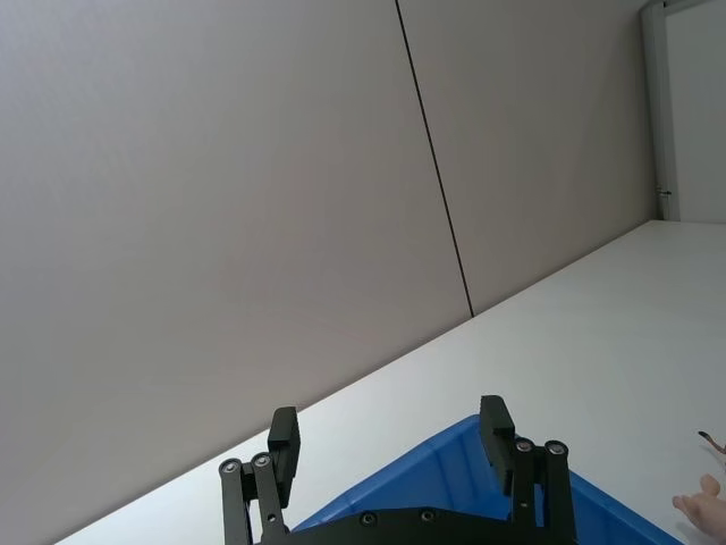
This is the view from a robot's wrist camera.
Prompt: What depth would a depth sensor at the camera report for the point at (200, 174) in cm? Number only.
Response: 45.6

Prompt: the depth at the point at (177, 304) in cm? Number only.
Response: 45.8

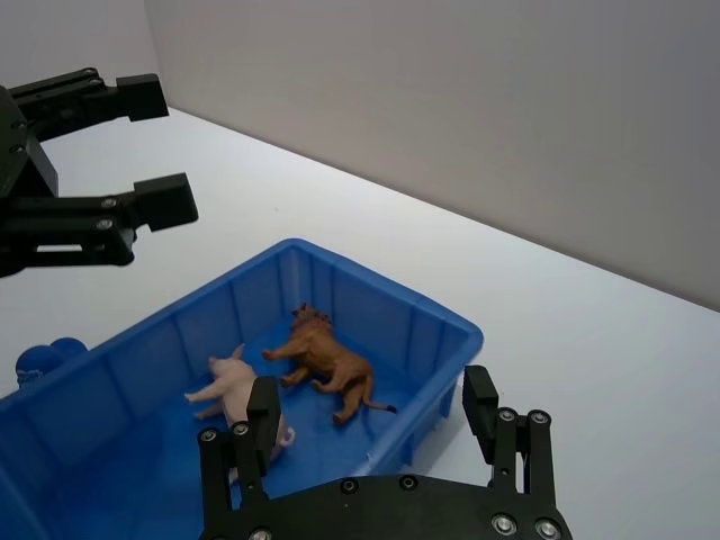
Prompt: What depth would a depth sensor at the camera report for the point at (42, 321) in cm? Number only.
Response: 37.5

Prompt: the depth at the point at (231, 383) in cm? Number only.
Response: 29.5

